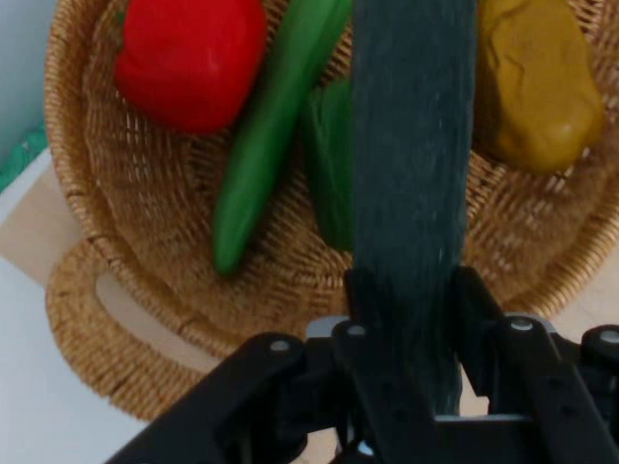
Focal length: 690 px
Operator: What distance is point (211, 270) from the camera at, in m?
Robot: 0.349
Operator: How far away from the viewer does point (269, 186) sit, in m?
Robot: 0.346
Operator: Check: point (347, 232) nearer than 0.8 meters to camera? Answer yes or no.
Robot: Yes
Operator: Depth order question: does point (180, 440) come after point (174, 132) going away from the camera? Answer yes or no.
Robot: No
